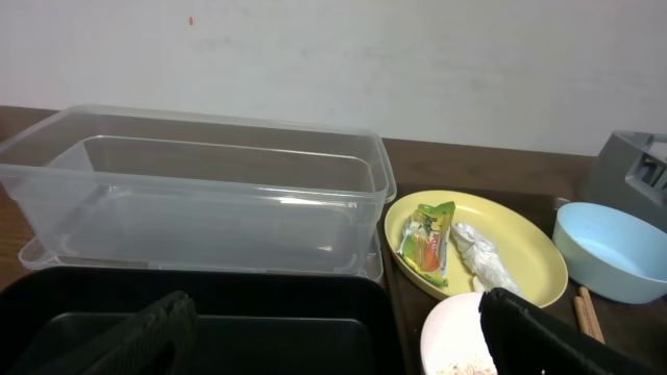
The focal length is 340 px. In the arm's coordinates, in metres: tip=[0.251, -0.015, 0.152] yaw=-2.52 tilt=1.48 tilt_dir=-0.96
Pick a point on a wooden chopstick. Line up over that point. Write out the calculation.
Wooden chopstick: at (594, 323)
Spot straight below the gripper: below the image
Gap right in the image ≈ 0.250 m
Gap up in the image ≈ 0.126 m
Image right, in the arm's axes = (cos(yaw), sin(yaw)) = (cos(-2.52), sin(-2.52)) = (-0.813, -0.582)
Image up, in the arm's axes = (-sin(yaw), cos(yaw)) = (0.582, -0.813)
Move = gap right × image right + gap up × image up = 0.250 × (-0.813, -0.582) + 0.126 × (0.582, -0.813) = (-0.130, -0.248) m
Goal = tip + move = (0.251, -0.015) + (-0.130, -0.248) = (0.121, -0.263) m
Distance to move = √((-0.130)² + (-0.248)²) = 0.280 m
Lined up before the move (within 0.02 m)? 0.280 ≥ 0.02, so no
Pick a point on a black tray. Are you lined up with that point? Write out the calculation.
Black tray: at (288, 324)
Spot straight below the gripper: below the image
Gap right in the image ≈ -0.018 m
Gap up in the image ≈ 0.111 m
Image right, in the arm's axes = (cos(yaw), sin(yaw)) = (cos(-2.52), sin(-2.52)) = (-0.813, -0.582)
Image up, in the arm's axes = (-sin(yaw), cos(yaw)) = (0.582, -0.813)
Move = gap right × image right + gap up × image up = -0.018 × (-0.813, -0.582) + 0.111 × (0.582, -0.813) = (0.079, -0.080) m
Goal = tip + move = (0.251, -0.015) + (0.079, -0.080) = (0.330, -0.095) m
Distance to move = √(0.079² + (-0.080)²) = 0.112 m
Lined up (within 0.02 m)? 0.112 ≥ 0.02, so no
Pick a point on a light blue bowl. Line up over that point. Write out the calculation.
Light blue bowl: at (612, 246)
Spot straight below the gripper: below the image
Gap right in the image ≈ 0.336 m
Gap up in the image ≈ 0.228 m
Image right, in the arm's axes = (cos(yaw), sin(yaw)) = (cos(-2.52), sin(-2.52)) = (-0.813, -0.582)
Image up, in the arm's axes = (-sin(yaw), cos(yaw)) = (0.582, -0.813)
Move = gap right × image right + gap up × image up = 0.336 × (-0.813, -0.582) + 0.228 × (0.582, -0.813) = (-0.140, -0.381) m
Goal = tip + move = (0.251, -0.015) + (-0.140, -0.381) = (0.111, -0.396) m
Distance to move = √((-0.140)² + (-0.381)²) = 0.406 m
Lined up before the move (within 0.02 m)? 0.406 ≥ 0.02, so no
